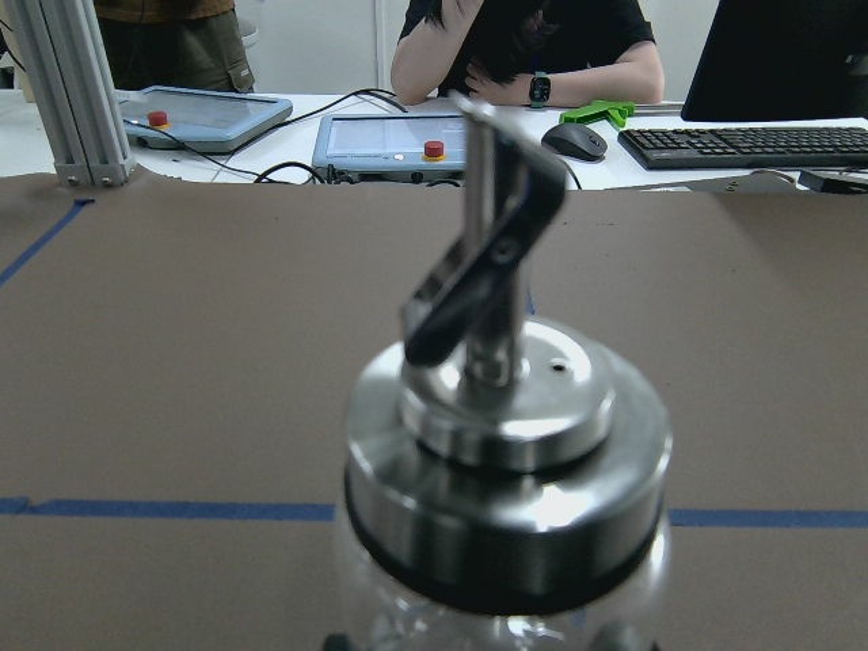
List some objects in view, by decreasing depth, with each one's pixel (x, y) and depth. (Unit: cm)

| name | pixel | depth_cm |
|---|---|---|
| black smartwatch | [539, 92] | 116.9 |
| green plastic clip | [617, 113] | 112.1 |
| black computer mouse | [575, 140] | 98.8 |
| black keyboard | [769, 147] | 98.5 |
| black computer monitor | [761, 60] | 67.8 |

